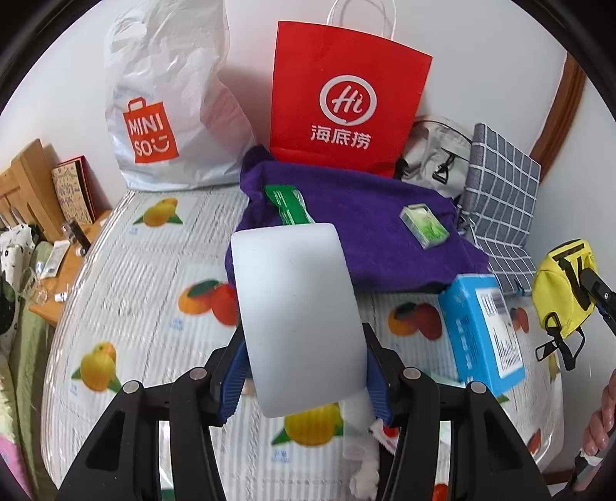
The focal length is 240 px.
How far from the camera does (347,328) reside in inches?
3.67

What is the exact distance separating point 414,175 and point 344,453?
46.4 centimetres

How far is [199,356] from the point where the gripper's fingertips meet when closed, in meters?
0.146

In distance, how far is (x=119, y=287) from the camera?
0.236m

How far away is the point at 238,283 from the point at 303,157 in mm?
340

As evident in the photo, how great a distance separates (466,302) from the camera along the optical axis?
0.230m

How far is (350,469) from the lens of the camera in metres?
0.164

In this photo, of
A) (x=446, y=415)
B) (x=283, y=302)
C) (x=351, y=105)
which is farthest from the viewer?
(x=351, y=105)

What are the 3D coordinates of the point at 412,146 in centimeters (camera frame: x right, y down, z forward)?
(20.7, -23.1, 37.3)

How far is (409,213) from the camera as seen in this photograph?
13.68 inches

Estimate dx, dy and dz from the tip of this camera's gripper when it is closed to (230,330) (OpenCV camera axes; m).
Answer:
(-0.077, 0.031, 0.104)

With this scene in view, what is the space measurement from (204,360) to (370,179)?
14.42 inches

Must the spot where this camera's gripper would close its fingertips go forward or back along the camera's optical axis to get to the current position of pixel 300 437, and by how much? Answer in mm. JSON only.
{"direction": "forward", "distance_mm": 51}

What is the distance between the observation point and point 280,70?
0.248 metres

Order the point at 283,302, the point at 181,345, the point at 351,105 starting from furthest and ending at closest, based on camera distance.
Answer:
the point at 351,105 → the point at 181,345 → the point at 283,302

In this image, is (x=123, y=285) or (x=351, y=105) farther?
(x=351, y=105)

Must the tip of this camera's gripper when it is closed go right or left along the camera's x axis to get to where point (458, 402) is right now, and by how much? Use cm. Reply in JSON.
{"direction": "right", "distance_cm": 5.4}

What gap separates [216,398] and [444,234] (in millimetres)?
377

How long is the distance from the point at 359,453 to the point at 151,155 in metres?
0.441

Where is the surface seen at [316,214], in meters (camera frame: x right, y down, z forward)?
(0.018, -0.078, 0.342)

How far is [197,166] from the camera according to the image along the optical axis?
299 millimetres

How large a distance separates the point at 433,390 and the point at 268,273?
77 millimetres

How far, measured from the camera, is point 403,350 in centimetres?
24.6

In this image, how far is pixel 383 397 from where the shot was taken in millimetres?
70

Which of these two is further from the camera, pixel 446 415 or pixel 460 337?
pixel 460 337

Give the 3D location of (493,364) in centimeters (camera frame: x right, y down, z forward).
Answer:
(21.0, 10.7, 18.3)

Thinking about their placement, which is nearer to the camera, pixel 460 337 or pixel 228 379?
pixel 228 379
